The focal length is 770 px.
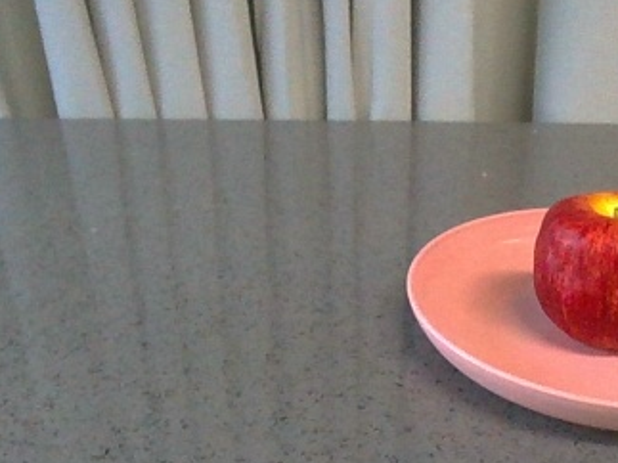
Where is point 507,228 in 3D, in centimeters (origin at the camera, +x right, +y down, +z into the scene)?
(11.1, -0.2, 42.2)

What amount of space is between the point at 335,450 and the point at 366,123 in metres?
0.473

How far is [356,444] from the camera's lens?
0.289 m

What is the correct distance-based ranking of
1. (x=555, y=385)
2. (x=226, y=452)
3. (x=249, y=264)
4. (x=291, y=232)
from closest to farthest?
(x=226, y=452)
(x=555, y=385)
(x=249, y=264)
(x=291, y=232)

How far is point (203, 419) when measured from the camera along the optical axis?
0.310 meters

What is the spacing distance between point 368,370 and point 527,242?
13.8 cm

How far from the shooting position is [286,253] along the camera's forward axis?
0.461 meters

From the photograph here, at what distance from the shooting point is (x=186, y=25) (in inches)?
28.28

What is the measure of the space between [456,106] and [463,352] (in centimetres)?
46.1

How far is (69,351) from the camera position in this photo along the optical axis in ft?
1.205

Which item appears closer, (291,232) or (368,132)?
(291,232)

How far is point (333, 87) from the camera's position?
2.380 ft

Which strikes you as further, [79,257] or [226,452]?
[79,257]

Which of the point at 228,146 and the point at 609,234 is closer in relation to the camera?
the point at 609,234

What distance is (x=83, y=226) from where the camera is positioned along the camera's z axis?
20.27 inches

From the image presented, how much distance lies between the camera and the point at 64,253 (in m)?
0.476

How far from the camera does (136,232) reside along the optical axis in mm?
501

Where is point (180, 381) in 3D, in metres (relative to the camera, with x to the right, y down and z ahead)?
(-0.056, 0.066, 0.338)

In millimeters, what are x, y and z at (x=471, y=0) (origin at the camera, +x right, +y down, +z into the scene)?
(142, -199, 679)

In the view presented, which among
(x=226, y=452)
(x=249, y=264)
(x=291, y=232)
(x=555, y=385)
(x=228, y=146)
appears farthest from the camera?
(x=228, y=146)

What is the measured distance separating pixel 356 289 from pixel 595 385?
0.144 metres

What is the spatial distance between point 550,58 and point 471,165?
0.561 ft

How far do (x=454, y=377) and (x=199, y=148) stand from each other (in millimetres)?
390
